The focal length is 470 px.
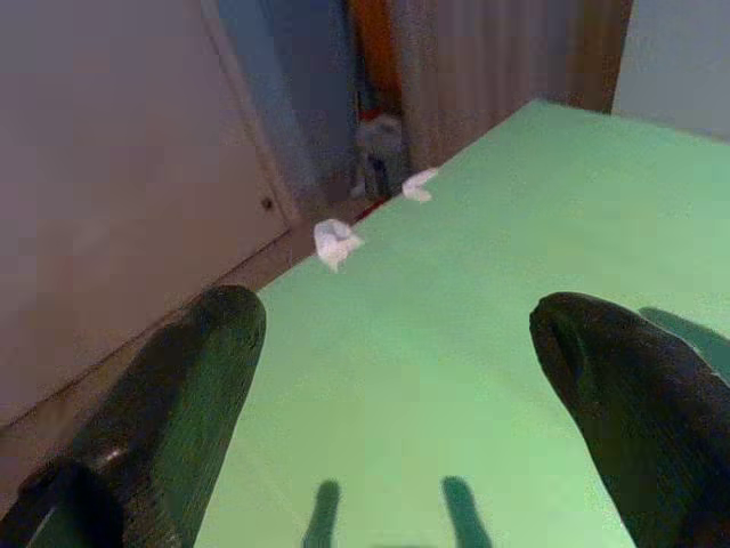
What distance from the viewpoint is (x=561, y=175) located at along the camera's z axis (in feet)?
1.550

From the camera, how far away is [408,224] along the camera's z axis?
0.460m

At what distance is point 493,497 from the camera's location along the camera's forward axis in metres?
0.267

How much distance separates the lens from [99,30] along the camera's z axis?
0.834 metres

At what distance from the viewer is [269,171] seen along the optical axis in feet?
3.910

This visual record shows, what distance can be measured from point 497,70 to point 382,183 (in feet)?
1.594

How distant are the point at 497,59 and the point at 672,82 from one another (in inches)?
13.62

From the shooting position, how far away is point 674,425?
6.2 centimetres

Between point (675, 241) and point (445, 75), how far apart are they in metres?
0.603

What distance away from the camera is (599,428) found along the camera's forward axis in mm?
80

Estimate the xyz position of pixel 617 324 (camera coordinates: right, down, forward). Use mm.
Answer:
(42, 9, 80)

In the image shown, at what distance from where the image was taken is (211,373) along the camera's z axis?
7.3cm

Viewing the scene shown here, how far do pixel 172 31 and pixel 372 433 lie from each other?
3.058 ft

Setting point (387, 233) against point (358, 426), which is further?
point (387, 233)

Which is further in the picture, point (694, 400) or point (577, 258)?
point (577, 258)

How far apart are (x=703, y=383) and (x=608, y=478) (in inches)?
1.00

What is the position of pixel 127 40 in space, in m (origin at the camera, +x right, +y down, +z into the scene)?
(-0.467, -0.446, 0.865)

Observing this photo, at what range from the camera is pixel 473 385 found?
1.047 feet

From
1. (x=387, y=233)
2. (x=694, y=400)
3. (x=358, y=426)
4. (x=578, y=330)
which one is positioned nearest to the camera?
(x=694, y=400)

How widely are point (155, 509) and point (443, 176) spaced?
482 mm

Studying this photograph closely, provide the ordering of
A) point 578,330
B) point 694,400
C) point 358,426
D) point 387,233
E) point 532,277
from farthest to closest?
point 387,233 > point 532,277 > point 358,426 > point 578,330 > point 694,400

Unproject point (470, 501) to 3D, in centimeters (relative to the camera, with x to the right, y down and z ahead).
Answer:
(5.7, 13.2, 26.8)
